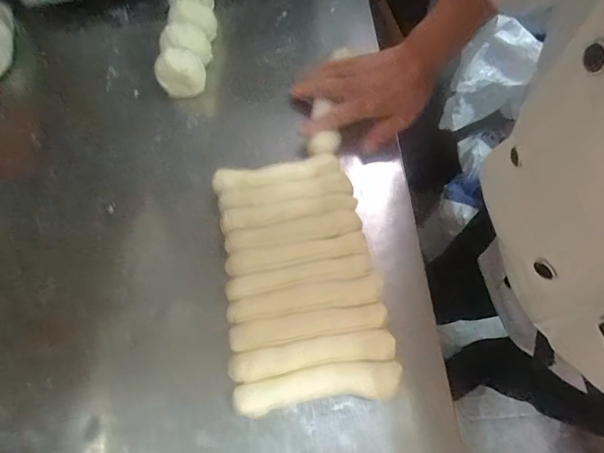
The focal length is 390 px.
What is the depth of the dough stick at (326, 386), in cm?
32.8
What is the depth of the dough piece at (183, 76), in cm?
46.9
